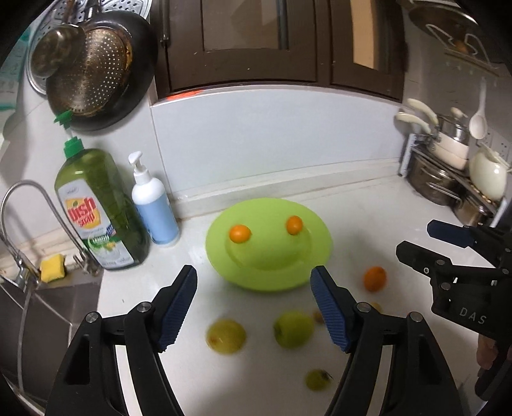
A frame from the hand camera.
**Pushed sideways the long way to the frame's border, which border does the white pump bottle at pixel [154, 205] hit, right or left?**
Right.

**Could the gripper sweep through the whole right half of the photo and hit the green dish-soap bottle at pixel [99, 205]?**
No.

